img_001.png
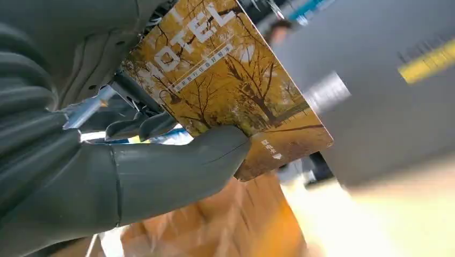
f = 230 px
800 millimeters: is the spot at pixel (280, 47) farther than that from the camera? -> No.
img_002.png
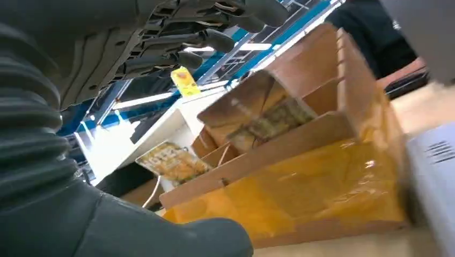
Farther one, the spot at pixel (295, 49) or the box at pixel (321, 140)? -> The spot at pixel (295, 49).
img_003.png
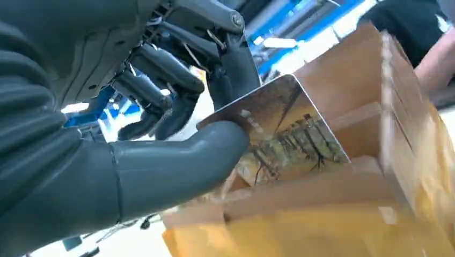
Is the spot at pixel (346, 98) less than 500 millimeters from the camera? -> Yes.
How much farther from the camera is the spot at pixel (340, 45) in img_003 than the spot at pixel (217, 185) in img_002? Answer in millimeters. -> 36 millimeters.
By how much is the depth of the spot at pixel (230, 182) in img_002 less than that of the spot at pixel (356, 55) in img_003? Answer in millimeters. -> 34 millimeters.
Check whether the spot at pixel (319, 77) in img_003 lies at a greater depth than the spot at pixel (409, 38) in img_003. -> No.
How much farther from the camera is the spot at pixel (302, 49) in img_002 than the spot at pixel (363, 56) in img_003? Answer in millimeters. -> 49 millimeters.
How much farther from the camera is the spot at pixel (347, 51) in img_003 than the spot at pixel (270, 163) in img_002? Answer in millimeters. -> 63 millimeters.
